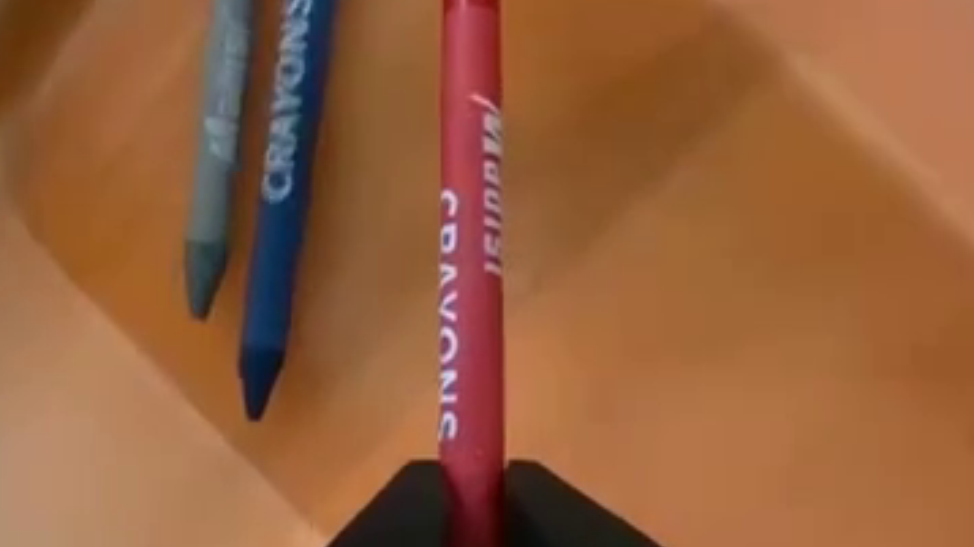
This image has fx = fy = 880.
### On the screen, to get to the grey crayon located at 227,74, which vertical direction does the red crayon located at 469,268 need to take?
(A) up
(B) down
(A)

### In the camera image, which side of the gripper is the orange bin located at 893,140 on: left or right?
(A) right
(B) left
(A)

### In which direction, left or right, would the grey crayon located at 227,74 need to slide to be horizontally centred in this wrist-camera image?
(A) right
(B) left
(A)

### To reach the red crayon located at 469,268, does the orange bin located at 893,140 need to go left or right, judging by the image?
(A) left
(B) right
(A)

